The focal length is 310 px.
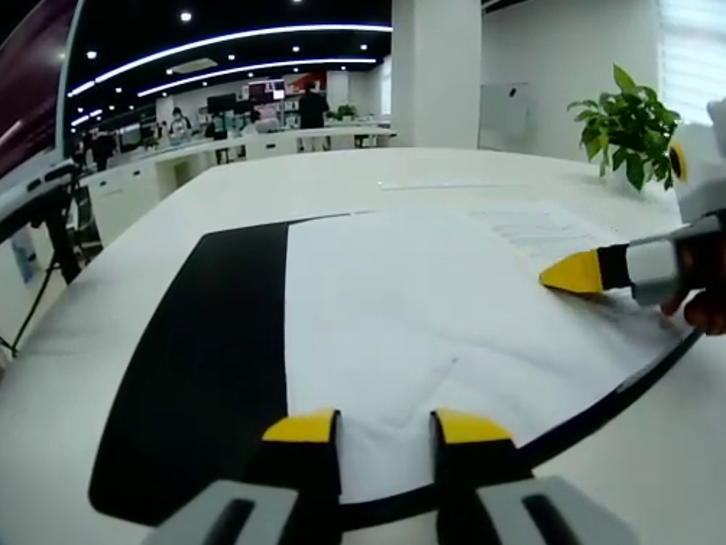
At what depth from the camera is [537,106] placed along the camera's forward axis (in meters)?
2.475

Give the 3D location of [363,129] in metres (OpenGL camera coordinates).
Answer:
(-0.010, 1.287, -2.527)

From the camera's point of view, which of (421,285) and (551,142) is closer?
(421,285)

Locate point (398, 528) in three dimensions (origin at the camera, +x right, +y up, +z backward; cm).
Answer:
(1.0, -9.0, -7.8)

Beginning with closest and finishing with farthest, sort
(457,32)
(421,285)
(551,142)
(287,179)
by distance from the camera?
(421,285)
(287,179)
(457,32)
(551,142)

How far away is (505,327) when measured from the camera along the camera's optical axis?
0.522ft

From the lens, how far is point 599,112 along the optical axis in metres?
0.594

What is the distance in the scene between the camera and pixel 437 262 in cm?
23.5

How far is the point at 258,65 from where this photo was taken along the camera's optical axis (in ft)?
17.481

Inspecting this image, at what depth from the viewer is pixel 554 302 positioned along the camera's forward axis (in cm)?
17.3

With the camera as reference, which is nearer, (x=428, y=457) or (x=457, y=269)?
(x=428, y=457)

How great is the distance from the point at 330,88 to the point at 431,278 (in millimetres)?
7459

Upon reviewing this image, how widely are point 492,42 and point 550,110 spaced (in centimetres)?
145.9

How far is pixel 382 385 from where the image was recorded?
0.135m

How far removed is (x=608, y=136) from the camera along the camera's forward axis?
0.551 meters

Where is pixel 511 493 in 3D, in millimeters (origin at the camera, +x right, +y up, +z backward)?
(32, -50, -49)

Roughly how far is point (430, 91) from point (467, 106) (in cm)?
44.2

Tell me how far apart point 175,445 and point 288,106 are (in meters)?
5.346

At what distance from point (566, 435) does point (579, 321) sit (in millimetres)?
82

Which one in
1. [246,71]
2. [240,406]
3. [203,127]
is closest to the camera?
[240,406]

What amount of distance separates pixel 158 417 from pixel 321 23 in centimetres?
553.6

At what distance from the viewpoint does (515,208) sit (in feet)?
1.136

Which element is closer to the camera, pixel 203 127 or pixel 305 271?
pixel 305 271
